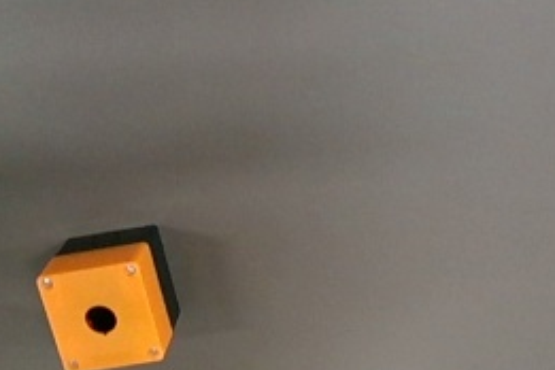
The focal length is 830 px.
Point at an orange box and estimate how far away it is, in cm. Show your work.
Location: (109, 296)
Edges: (93, 235), (125, 363)
Span in pixels = √((125 - 93)² + (363 - 235)²) = 132 px
Real span ≈ 9.5 cm
Depth = focal length × real span / span in pixels = 830 × 9.5 / 132 = 59.7 cm
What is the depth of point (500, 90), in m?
0.58
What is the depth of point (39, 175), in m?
0.60
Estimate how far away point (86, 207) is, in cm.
60.7
